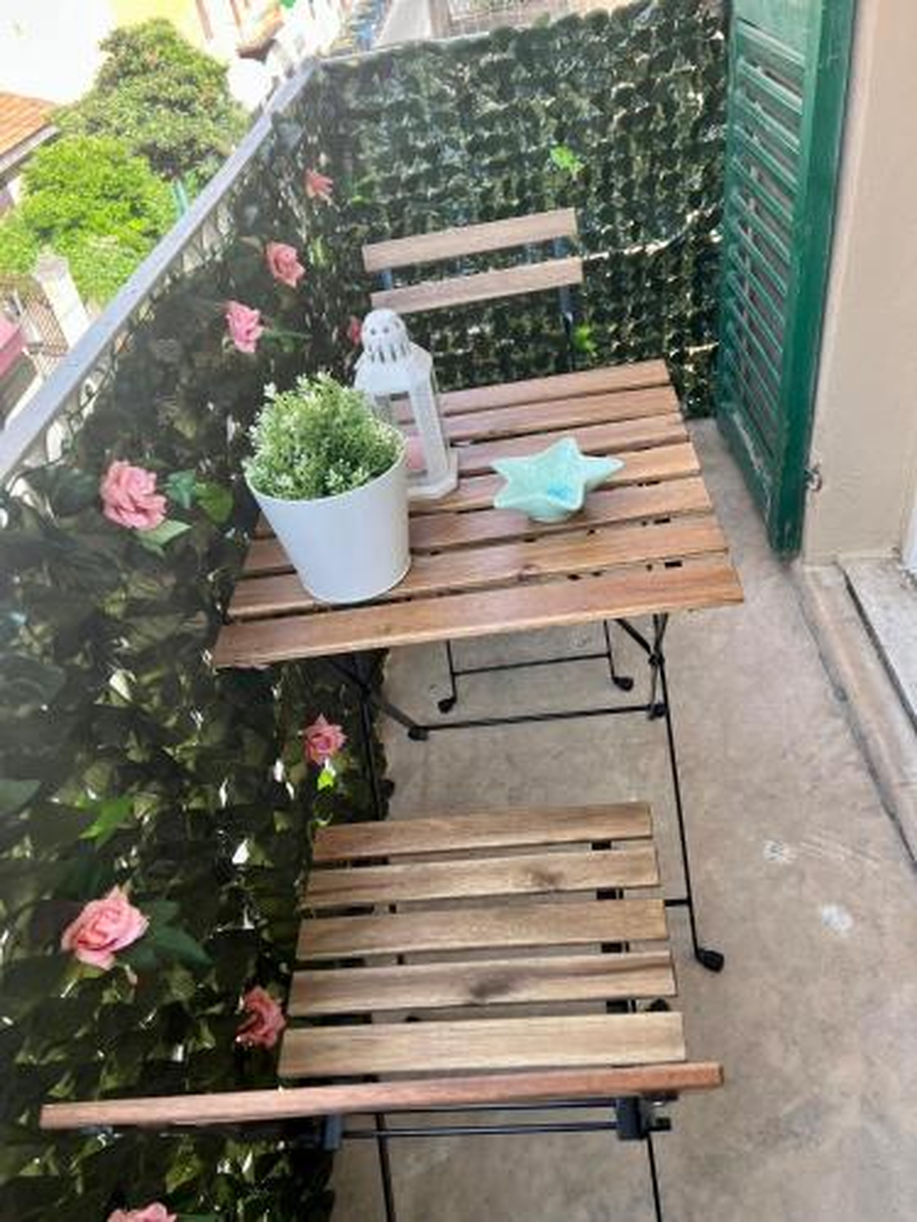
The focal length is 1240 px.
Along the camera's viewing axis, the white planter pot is 1.3 m out.
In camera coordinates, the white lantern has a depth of 1.5 m.
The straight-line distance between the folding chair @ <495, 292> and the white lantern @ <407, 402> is 0.7 m.
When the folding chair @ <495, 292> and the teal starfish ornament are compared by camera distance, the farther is the folding chair.
